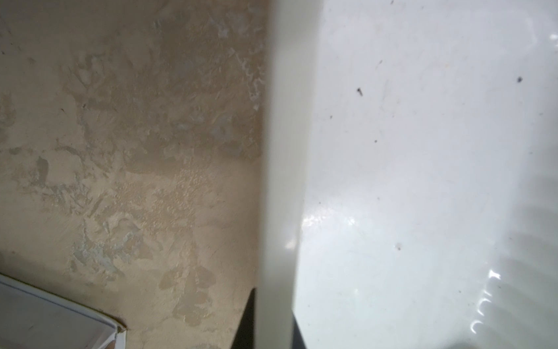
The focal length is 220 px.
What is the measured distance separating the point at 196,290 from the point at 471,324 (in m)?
0.187

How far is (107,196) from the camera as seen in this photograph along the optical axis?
6.07 inches

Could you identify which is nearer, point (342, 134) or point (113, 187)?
point (342, 134)

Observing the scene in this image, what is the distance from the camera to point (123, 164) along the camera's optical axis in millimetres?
146

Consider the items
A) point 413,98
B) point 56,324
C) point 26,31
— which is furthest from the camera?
point 56,324

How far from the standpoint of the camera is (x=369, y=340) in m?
0.146

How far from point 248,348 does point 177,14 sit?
0.147 meters

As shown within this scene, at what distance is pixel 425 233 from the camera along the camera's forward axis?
126 millimetres

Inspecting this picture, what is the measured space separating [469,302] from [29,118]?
30.4cm

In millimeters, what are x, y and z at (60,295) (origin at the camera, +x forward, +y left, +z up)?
(187, 190, -98)

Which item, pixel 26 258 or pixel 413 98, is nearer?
pixel 413 98

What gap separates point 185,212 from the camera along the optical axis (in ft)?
0.496

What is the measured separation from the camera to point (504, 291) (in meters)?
0.131

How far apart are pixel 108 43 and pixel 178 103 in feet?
0.166

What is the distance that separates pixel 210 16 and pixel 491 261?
0.665ft

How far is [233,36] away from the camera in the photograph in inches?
4.66

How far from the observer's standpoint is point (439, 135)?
0.368ft

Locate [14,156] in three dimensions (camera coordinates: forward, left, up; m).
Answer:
(0.153, 0.191, 0.012)

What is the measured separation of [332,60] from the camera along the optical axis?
0.105 m

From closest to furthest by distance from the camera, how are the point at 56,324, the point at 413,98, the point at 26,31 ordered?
the point at 413,98, the point at 26,31, the point at 56,324

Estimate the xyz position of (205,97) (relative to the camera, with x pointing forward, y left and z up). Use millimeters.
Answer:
(129, 43, 42)

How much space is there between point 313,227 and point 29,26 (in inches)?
7.94

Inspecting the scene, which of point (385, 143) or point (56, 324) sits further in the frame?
point (56, 324)
